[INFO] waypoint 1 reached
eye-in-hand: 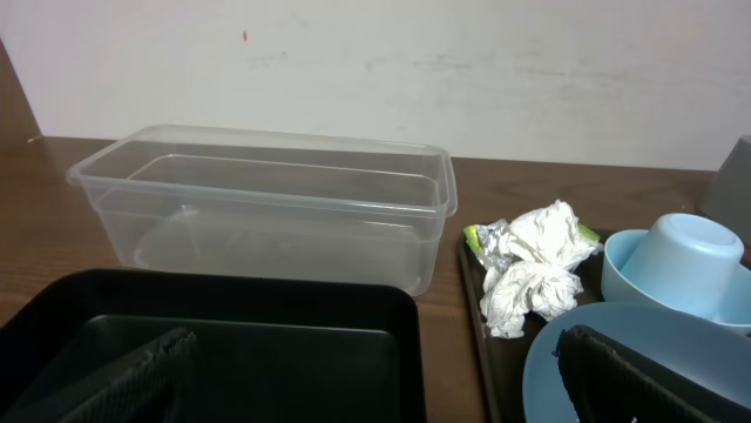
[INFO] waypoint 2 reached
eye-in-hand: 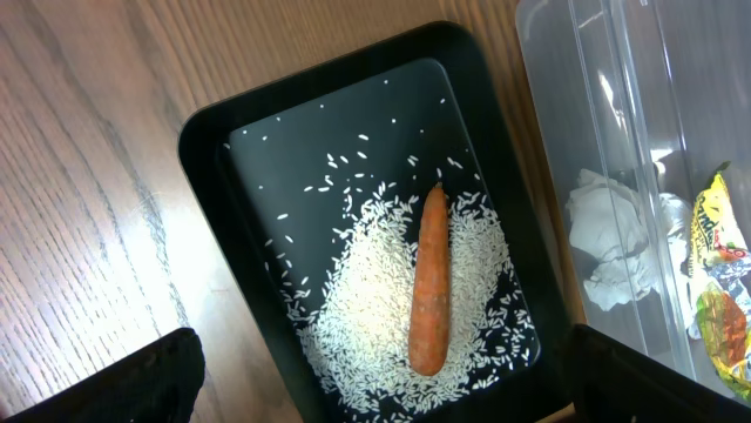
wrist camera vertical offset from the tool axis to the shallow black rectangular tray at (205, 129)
1.6cm up
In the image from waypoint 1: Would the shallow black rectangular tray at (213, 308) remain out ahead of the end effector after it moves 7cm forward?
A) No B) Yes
B
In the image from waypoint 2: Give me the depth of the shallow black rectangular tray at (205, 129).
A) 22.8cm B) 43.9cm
A
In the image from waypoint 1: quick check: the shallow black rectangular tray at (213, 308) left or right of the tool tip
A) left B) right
A
